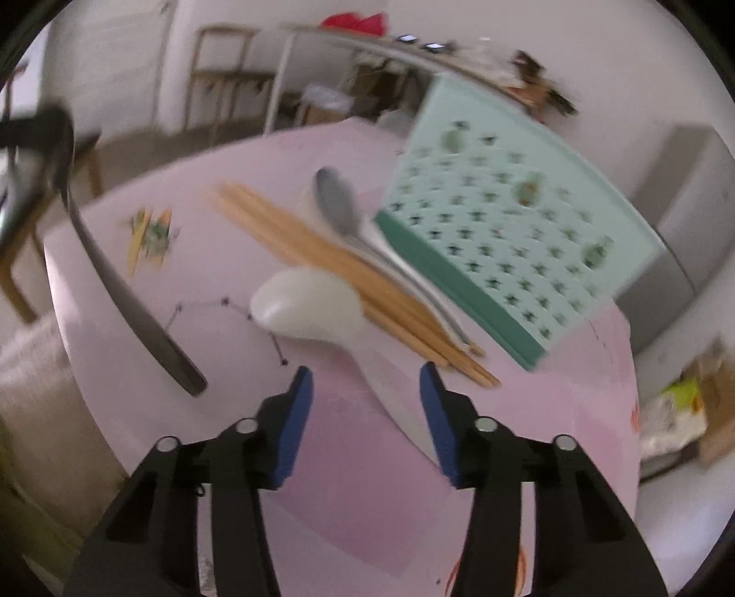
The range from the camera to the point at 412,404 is 0.155 metres.
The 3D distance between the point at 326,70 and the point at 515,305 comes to 2.389 metres.
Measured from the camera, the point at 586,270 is 0.136 metres away.
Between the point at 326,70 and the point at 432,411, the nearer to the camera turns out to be the point at 432,411.
